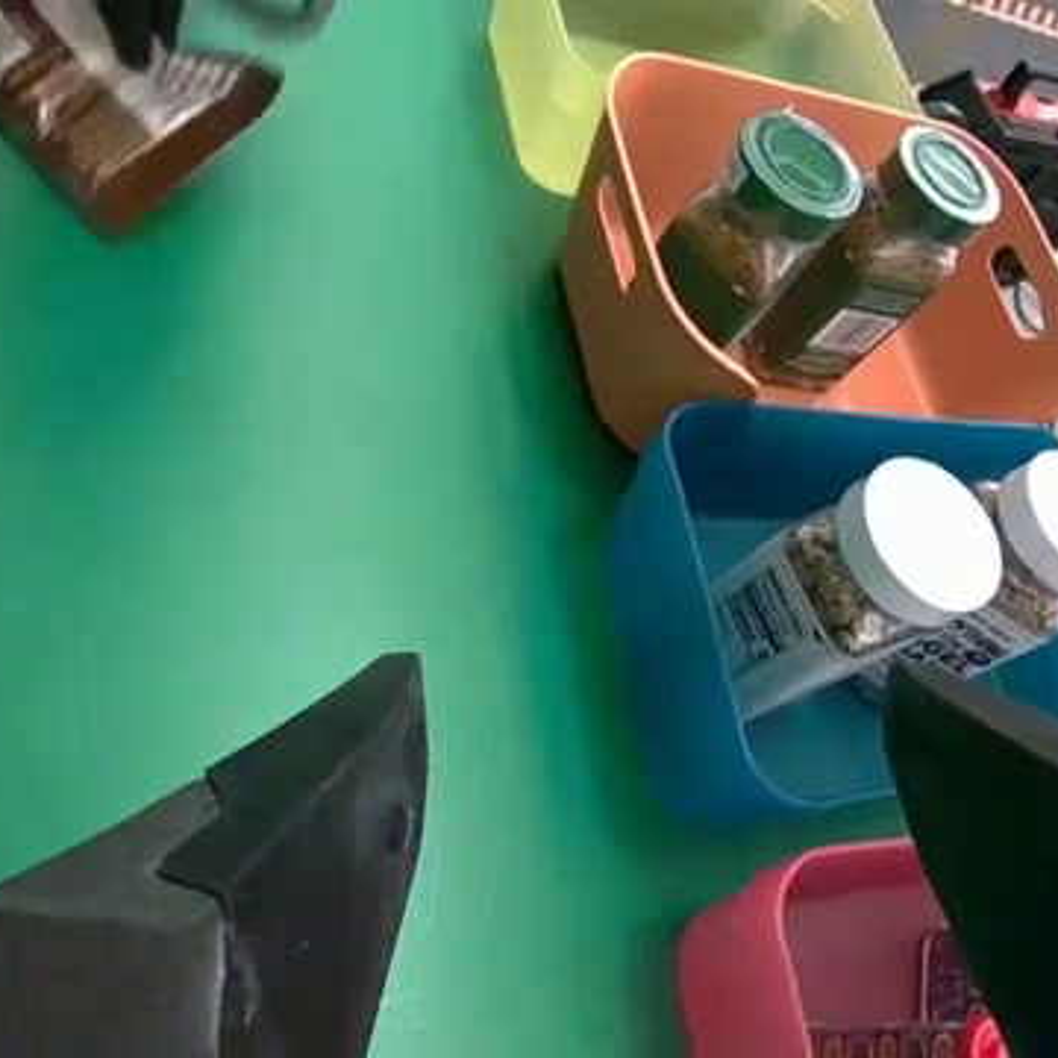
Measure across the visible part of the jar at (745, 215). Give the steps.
Actual size ≈ 3.9 cm
Opposite edges: (708, 182), (798, 263)
Size in the image = √((798 - 708)² + (263 - 182)²) = 121 px
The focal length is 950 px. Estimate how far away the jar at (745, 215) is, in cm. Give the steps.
Depth = focal length · actual size / size in the image = 950 · 3.9 / 121 = 30.6 cm
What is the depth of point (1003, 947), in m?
0.08
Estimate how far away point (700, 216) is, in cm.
31.3
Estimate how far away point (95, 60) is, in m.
0.30
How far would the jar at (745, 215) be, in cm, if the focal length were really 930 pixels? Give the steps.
Depth = focal length · actual size / size in the image = 930 · 3.9 / 121 = 30.0 cm
